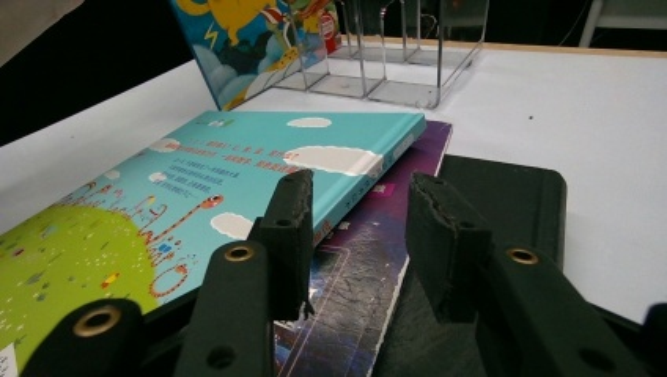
(1) Which is closest to the camera between the surface at <516, 22> and the surface at <323, 109>?
Solution: The surface at <323, 109> is closer.
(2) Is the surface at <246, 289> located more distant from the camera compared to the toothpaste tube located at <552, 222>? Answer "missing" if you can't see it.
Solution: missing
(3) Locate a black book with one point. Answer "missing" if you can't see it.
Solution: <505, 189>
(4) need distance the surface at <647, 150> to the surface at <516, 197>
Solution: My estimate is 0.146 metres.
(5) Of the two, the surface at <375, 329> and the purple book, which is closest to the camera? Answer "missing" if you can't see it.
Solution: The surface at <375, 329> is closer.
